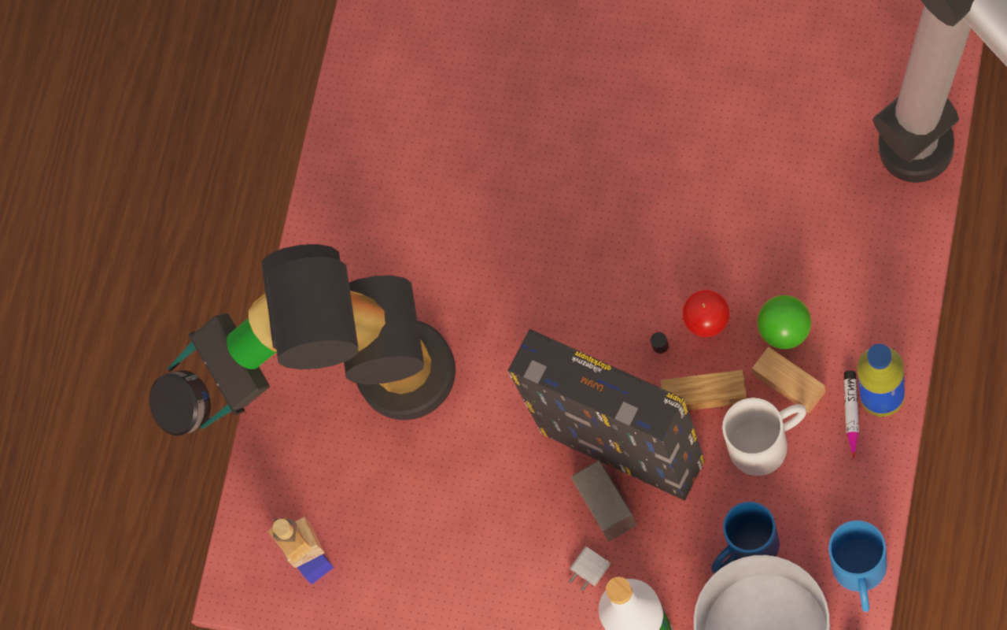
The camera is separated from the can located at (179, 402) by 347 cm.
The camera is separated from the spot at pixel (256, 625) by 345 cm.
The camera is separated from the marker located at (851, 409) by 340 cm.
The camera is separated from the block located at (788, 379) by 341 cm.
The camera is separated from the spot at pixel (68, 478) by 457 cm.
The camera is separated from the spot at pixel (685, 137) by 357 cm.
